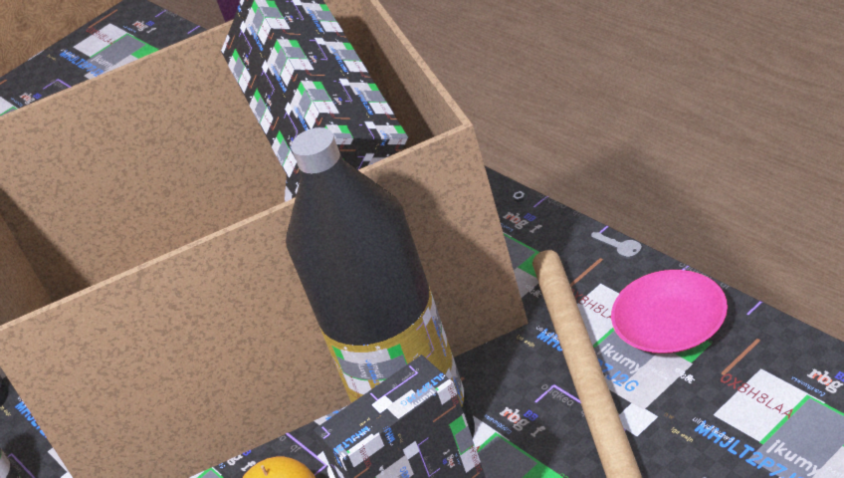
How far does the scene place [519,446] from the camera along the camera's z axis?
1.105 metres

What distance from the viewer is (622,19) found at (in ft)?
9.582

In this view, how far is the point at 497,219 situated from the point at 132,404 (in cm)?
32.8

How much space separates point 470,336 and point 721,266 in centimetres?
120.6

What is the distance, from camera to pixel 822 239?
90.33 inches

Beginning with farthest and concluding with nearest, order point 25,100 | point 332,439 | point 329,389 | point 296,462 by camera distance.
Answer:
point 25,100 → point 329,389 → point 296,462 → point 332,439

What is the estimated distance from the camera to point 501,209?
4.361ft

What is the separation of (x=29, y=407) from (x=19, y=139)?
0.995 ft

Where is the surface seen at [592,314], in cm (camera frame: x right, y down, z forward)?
(14.7, 6.5, 119.5)

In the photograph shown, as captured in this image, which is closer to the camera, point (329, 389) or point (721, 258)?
point (329, 389)

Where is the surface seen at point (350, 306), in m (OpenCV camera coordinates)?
(-0.051, 0.048, 0.983)

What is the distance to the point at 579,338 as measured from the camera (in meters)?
1.143

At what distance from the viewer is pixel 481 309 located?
1177 millimetres

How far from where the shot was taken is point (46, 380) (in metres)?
1.061

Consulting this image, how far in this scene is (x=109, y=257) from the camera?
137.2cm

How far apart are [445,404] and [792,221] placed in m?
1.543

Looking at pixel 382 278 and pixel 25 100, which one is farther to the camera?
pixel 25 100
